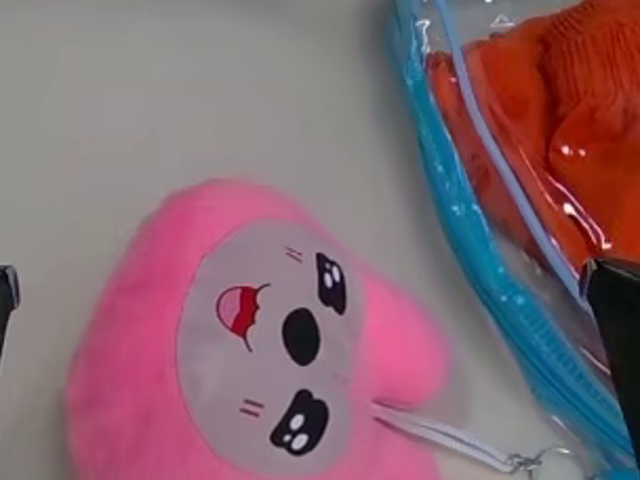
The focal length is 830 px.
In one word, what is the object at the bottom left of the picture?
Plush
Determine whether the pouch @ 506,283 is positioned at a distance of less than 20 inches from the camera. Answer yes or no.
Yes
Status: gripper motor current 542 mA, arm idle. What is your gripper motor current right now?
542 mA
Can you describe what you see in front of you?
A pink plush toy with a smiling grey face lies sideways on a pale surface, with a white strap and a metal ring attached. To its upper right is a clear plastic pouch with blue edging, holding something orange-red and fabric-like. Dark parts of what look like my gripper show at the left and right edges.
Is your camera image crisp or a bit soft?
A bit soft
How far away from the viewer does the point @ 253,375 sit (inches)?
The point @ 253,375 is at a depth of 6.7 inches.
